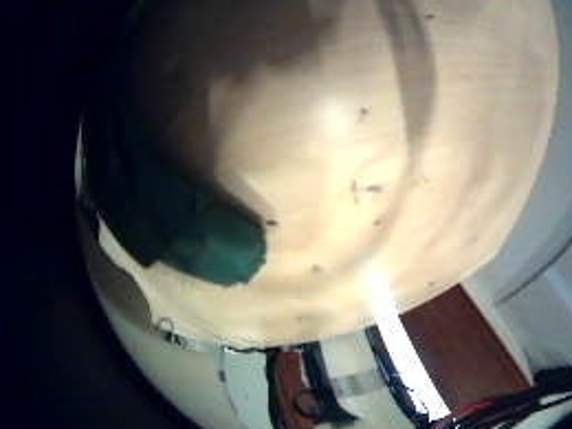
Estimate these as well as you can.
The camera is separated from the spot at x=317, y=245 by 9 cm.
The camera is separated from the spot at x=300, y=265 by 10 cm.
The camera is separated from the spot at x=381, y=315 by 19 cm.
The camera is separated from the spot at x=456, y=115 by 3 cm.
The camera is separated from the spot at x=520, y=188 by 4 cm.
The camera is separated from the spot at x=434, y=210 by 7 cm.
